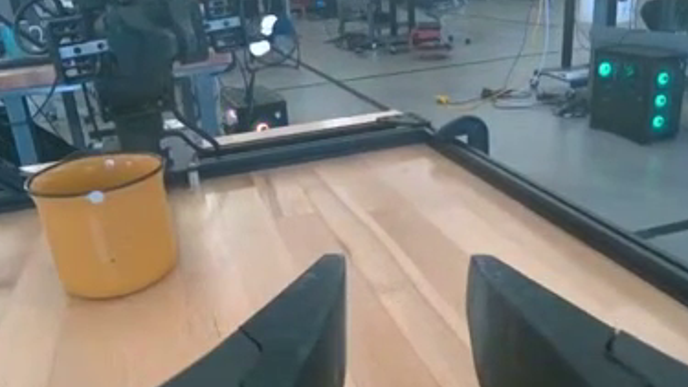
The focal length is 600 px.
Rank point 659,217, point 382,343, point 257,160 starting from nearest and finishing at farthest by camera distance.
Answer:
1. point 382,343
2. point 257,160
3. point 659,217

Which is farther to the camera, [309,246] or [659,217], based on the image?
[659,217]

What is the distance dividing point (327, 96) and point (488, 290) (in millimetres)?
4117

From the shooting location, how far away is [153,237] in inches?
19.55

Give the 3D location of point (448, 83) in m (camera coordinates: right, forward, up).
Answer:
(0.796, 4.548, 0.837)

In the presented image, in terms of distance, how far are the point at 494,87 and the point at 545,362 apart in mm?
4665

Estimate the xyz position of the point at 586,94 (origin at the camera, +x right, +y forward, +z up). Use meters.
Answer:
(1.723, 4.226, 0.705)

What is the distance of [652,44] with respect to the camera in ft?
11.857

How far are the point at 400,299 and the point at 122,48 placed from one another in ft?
1.122

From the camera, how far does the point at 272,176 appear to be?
74.3 centimetres

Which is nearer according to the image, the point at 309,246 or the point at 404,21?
the point at 309,246

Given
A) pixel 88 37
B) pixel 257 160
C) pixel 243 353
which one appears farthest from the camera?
pixel 257 160

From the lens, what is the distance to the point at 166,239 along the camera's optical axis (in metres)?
0.514

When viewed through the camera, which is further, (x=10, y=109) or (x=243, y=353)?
(x=10, y=109)

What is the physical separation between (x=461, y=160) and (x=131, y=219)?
1.341 feet

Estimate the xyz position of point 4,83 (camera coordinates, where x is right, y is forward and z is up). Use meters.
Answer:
(-1.041, 1.838, 0.338)

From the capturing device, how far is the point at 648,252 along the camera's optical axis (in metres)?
0.461

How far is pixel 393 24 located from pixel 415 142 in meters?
4.423

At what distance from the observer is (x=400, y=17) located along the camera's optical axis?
199.42 inches

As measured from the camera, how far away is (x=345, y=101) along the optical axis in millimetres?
4036

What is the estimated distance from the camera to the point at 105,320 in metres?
0.463

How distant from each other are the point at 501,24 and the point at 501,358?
5.374 m

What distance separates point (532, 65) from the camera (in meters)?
4.766
